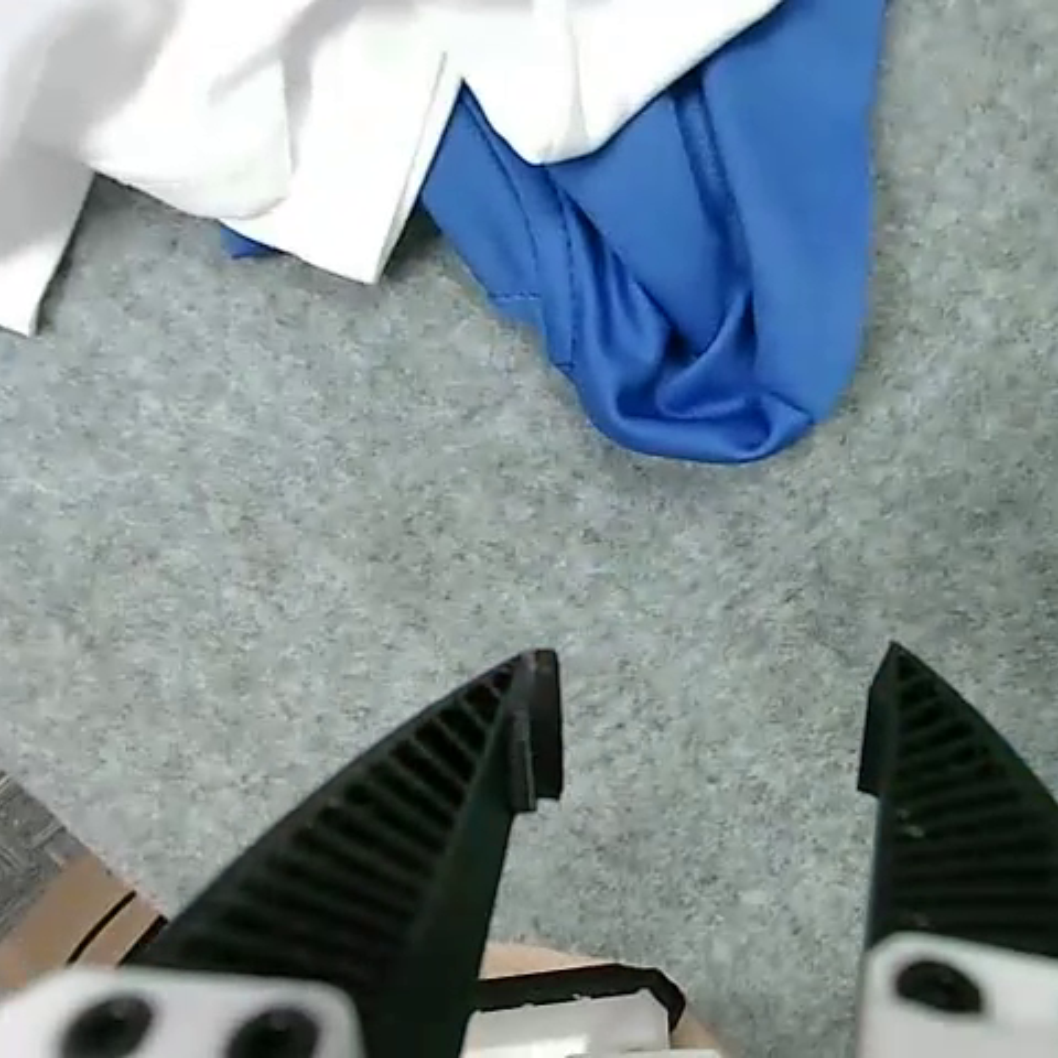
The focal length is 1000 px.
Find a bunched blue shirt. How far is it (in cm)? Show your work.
Position in the image: (693, 245)
Edge pixels: (428, 210), (870, 236)
Size in the image = sqrt((870 - 428)^2 + (236 - 210)^2) = 443 px
Real size ≈ 9.0 cm
Distance from the camera = focal length * real size / size in the image = 1000 * 9.0 / 443 = 20.3 cm
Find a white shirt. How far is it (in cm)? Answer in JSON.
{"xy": [210, 91], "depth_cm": 20.7}
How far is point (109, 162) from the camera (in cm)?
21.5
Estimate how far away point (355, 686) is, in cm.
24.6
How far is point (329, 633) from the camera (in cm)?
24.2
